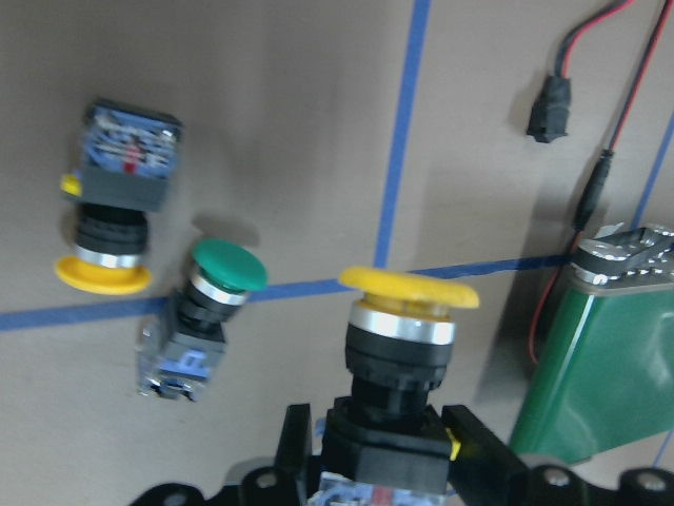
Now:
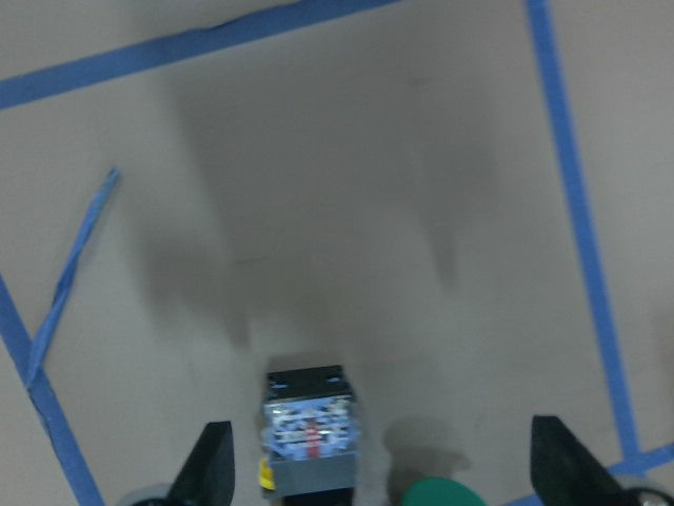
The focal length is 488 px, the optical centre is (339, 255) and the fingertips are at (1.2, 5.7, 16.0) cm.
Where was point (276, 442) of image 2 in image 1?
[95, 147]
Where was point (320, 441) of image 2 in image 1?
[140, 160]
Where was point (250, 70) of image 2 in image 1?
out of view
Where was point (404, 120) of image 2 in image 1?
out of view
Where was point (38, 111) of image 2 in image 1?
out of view
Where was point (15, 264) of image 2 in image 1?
out of view
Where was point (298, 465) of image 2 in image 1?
[110, 176]
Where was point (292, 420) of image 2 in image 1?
[117, 130]
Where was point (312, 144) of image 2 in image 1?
out of view
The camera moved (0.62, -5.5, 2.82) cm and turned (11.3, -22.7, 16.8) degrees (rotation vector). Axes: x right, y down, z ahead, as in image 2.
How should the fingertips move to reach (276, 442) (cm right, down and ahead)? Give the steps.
Same point in image 1: (95, 147)
Lens distortion: small
Without the rotation = (95, 147) rotated by (-11.3, 22.7, -16.8) degrees = (301, 290)
Disparity in y = 290 - 442 = -152 px
Pixels from centre = 290 - 255 = 35 px
Depth = (focal length * move down - pixels from centre * move ahead) / disparity = (488 * (-5.5) - 35 * 2.82) / (-152) = (-2684 - 98.7) / (-152) = -2782.7 / (-152) = 18.3 cm
Right of the camera = (x - centre x) * depth / focal length = (276 - 339) * 18.3 / 488 = -2.4 cm
Down from the camera = (y - centre y) * depth / focal length = (442 - 255) * 18.3 / 488 = 7.0 cm
From the fingertips = (right, down, depth) - fingertips = (-2.4, 7.0, 18.3) - (1.2, 5.7, 16.0) = (-3.6, 1.3, 2.3) cm
Would closing now pinch that exact spot? no
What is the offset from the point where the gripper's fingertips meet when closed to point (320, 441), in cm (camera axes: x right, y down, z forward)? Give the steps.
Same point in image 1: (140, 160)
Lens distortion: small
Without the rotation = (140, 160) rotated by (-11.3, 22.7, -16.8) degrees = (339, 290)
Disparity in y = 290 - 441 = -151 px
Pixels from centre = 290 - 255 = 35 px
Depth = (focal length * move down - pixels from centre * move ahead) / disparity = (488 * (-5.5) - 35 * 2.82) / (-151) = (-2684 - 98.7) / (-151) = -2782.7 / (-151) = 18.4 cm
Right of the camera = (x - centre x) * depth / focal length = (320 - 339) * 18.4 / 488 = -0.7 cm
Down from the camera = (y - centre y) * depth / focal length = (441 - 255) * 18.4 / 488 = 7.0 cm
From the fingertips = (right, down, depth) - fingertips = (-0.7, 7.0, 18.4) - (1.2, 5.7, 16.0) = (-1.9, 1.3, 2.4) cm
Would closing now pinch that exact spot? no
